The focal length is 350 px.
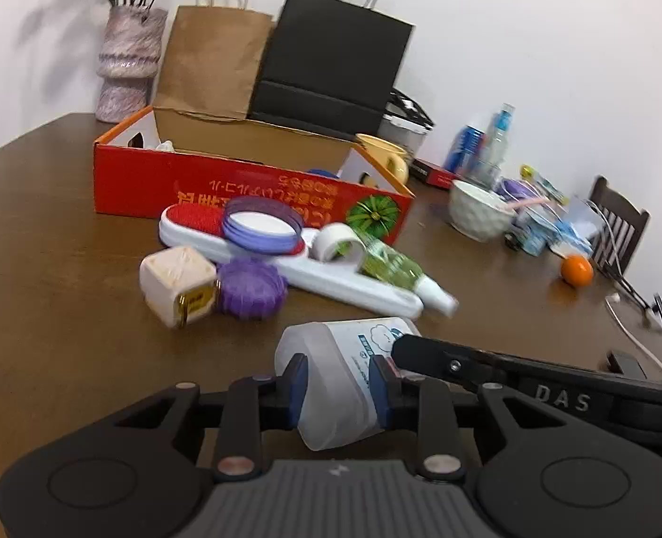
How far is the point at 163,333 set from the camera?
206 mm

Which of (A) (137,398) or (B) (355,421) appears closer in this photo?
(B) (355,421)

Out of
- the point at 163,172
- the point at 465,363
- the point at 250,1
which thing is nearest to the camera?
the point at 465,363

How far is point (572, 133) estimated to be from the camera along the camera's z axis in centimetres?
84.1

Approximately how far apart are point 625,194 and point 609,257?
0.441 m

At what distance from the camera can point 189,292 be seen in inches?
8.10

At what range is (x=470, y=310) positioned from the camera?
1.143 ft

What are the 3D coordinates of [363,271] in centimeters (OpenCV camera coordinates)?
(3.0, 0.2, 33.3)

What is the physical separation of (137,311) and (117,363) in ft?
0.152

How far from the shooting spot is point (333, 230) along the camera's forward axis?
30.7 cm

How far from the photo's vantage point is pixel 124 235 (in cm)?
27.8

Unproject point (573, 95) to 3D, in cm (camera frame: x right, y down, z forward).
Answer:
(71.8, -52.6, 77.1)

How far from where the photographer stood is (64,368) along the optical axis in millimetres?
156

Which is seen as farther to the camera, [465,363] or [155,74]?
[155,74]

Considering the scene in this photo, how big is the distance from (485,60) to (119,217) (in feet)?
2.836

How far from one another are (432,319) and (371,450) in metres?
0.163

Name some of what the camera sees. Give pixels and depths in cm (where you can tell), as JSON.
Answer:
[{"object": "red open box", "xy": [248, 188], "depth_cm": 32.0}, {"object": "green spray bottle", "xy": [399, 271], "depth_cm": 31.9}, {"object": "purple lid", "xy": [262, 226], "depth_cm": 27.3}, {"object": "purple ridged disc", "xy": [253, 290], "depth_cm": 23.5}, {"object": "white translucent bottle", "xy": [342, 377]}, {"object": "vase", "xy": [128, 63], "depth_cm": 49.8}]

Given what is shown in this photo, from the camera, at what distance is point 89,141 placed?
1.471 ft
